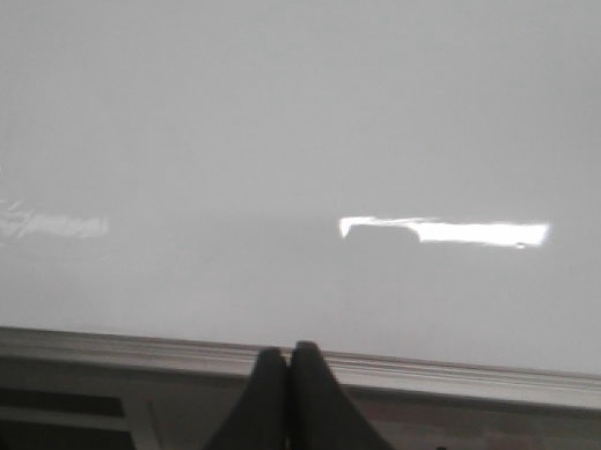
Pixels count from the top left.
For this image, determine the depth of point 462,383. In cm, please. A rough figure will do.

30

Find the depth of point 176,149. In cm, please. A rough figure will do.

33

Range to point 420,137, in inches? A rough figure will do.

12

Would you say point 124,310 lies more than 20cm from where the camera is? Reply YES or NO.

YES

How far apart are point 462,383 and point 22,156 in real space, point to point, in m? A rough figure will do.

0.29

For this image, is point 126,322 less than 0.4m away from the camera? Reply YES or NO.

YES

